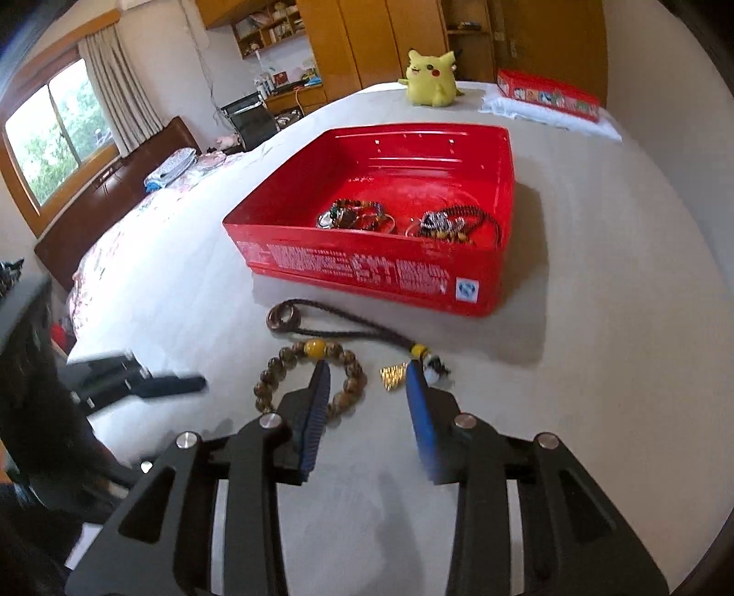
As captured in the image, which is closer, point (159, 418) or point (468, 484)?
point (468, 484)

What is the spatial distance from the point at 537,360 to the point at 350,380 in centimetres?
12.5

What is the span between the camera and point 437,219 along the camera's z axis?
9.86 inches

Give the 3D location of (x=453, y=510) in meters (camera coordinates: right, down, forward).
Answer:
(0.047, 0.116, 0.119)

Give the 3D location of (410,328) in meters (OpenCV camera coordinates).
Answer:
(0.030, 0.020, 0.200)

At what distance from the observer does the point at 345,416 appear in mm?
169

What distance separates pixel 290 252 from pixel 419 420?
176mm

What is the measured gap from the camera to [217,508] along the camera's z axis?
0.136 metres

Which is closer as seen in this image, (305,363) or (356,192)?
(305,363)

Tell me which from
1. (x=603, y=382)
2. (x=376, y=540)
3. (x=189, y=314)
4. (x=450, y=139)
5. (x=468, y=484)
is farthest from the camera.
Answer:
(x=450, y=139)

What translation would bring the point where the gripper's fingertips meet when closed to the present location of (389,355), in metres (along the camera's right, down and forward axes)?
(0.014, 0.001, 0.061)

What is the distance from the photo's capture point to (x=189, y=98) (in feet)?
5.913

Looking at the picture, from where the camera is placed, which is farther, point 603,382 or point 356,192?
point 356,192

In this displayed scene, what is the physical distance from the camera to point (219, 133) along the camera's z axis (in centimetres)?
226.1

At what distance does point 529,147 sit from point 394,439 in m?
0.456

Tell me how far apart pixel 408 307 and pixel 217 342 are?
173mm

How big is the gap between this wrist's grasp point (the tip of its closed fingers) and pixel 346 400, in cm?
4.9

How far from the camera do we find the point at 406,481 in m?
0.136

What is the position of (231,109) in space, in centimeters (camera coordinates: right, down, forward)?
(-115.6, -161.9, 176.6)

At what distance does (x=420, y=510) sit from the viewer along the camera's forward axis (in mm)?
123

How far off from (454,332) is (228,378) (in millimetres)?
181

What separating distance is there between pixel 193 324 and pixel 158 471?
0.238m

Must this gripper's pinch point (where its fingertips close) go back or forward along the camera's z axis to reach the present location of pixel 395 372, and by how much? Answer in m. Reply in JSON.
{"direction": "forward", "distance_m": 0.049}

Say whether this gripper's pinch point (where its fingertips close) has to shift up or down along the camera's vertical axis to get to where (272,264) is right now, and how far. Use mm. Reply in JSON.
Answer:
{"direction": "up", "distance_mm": 70}

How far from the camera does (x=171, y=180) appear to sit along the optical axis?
1.636 metres

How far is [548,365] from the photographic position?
157 mm

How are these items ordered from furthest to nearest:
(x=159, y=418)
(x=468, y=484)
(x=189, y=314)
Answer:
(x=189, y=314) > (x=159, y=418) > (x=468, y=484)
